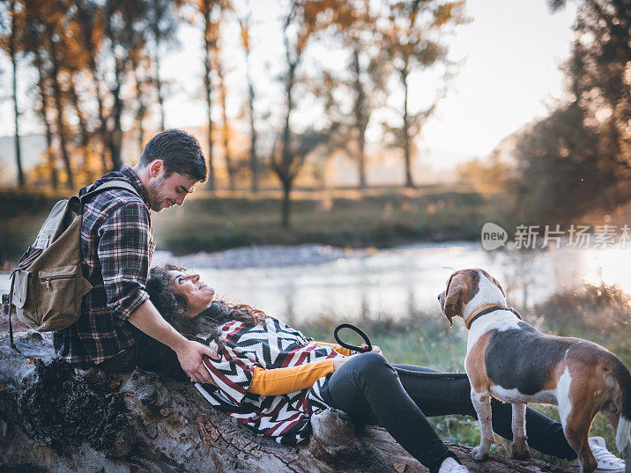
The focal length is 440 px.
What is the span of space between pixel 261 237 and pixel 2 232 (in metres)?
7.36

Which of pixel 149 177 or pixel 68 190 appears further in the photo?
pixel 68 190

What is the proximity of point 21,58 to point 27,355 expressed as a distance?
545 centimetres

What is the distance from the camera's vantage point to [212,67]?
12.2 m

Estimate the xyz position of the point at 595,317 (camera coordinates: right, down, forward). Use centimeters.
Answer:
(277, 80, 430)

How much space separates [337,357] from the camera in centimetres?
210

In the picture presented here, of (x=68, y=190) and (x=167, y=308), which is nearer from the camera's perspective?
(x=167, y=308)

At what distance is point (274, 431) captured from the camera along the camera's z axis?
6.55ft

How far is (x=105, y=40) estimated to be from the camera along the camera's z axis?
25.7ft

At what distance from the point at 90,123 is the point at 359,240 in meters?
8.36

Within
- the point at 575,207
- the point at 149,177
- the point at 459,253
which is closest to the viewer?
the point at 149,177

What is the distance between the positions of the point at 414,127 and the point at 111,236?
18.3 meters

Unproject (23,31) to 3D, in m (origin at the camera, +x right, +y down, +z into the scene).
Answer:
(-4.05, -2.85, 6.19)

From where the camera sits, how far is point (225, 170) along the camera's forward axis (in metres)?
16.7

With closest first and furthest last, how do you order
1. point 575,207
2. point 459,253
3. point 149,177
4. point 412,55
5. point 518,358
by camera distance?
point 518,358 < point 149,177 < point 575,207 < point 459,253 < point 412,55

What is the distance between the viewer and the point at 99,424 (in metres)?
2.14

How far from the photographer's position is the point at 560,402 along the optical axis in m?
1.59

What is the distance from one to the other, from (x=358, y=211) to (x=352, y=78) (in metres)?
5.16

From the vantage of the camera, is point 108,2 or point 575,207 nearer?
point 575,207

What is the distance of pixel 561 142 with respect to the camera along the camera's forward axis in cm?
661

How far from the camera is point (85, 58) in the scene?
7487mm

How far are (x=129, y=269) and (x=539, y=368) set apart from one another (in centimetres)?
168

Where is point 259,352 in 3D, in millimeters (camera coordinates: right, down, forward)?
(-261, 545, 2068)
